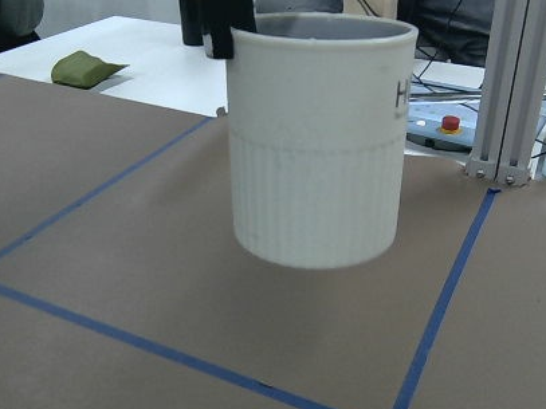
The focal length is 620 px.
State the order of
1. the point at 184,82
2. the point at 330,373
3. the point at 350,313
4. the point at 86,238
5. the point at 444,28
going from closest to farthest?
the point at 330,373, the point at 350,313, the point at 86,238, the point at 184,82, the point at 444,28

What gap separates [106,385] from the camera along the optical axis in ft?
1.49

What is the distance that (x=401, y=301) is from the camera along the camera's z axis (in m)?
0.52

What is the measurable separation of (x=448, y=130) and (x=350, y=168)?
67.3 centimetres

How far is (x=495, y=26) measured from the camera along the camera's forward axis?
60.2 cm

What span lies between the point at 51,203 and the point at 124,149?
0.442 feet

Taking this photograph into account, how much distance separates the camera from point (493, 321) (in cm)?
49.3

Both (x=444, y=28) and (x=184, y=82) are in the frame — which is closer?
(x=184, y=82)

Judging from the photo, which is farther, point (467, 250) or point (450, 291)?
point (467, 250)

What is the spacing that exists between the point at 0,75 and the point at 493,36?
0.78m

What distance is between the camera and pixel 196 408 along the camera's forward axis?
431mm

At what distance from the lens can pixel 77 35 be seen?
1.59 metres

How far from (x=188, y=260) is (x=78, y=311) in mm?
106

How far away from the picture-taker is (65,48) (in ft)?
4.92

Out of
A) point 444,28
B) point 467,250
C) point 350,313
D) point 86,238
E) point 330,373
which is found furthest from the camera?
point 444,28

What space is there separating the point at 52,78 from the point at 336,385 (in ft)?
3.35

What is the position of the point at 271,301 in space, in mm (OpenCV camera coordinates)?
(-1, 82, 526)

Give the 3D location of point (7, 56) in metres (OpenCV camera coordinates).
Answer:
(-0.602, -0.336, 1.456)

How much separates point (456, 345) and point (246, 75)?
0.27 meters

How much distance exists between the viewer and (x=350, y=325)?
1.627 ft

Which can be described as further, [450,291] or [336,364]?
[450,291]

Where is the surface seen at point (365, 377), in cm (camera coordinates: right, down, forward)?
(6.7, 12.6, 44.7)

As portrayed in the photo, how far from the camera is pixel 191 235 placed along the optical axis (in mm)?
617
